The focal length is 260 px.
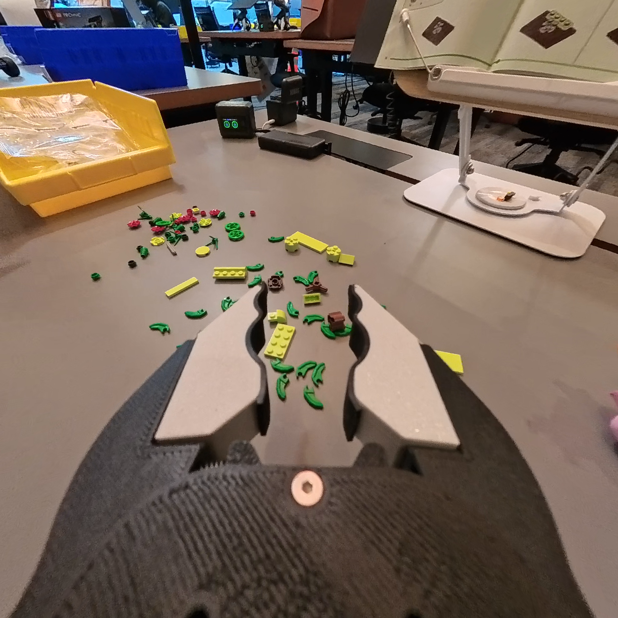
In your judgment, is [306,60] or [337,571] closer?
[337,571]

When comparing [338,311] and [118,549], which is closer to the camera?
[118,549]

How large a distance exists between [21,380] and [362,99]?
2.459 meters

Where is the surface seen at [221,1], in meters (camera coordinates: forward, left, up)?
(4.097, 1.381, 4.860)

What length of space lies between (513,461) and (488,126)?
4.128 meters

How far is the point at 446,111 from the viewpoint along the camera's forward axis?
1.649 metres

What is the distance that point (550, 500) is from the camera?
14.4 centimetres

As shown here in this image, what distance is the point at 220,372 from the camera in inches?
3.13

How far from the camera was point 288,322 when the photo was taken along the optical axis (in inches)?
9.06

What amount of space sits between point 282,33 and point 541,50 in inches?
92.46

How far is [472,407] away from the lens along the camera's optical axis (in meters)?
0.070

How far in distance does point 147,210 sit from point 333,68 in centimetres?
216.0

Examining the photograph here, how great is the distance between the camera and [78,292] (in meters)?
0.256

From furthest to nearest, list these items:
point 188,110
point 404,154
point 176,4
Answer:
point 176,4
point 188,110
point 404,154

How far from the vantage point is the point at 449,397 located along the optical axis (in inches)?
2.84

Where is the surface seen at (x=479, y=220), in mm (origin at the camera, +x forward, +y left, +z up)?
(337, -222, 115)

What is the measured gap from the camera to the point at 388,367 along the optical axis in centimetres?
8.2
